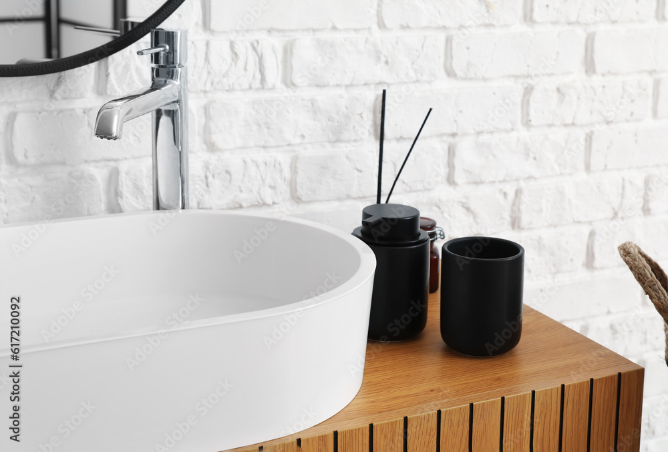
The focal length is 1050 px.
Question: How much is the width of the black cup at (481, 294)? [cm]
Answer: 7.8 cm.

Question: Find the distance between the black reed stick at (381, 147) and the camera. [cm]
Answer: 120.7 cm.

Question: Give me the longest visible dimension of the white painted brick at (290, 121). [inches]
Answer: 7.5 in.

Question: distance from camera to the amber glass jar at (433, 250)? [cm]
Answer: 119.0 cm.

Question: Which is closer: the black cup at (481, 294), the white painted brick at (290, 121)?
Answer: The black cup.

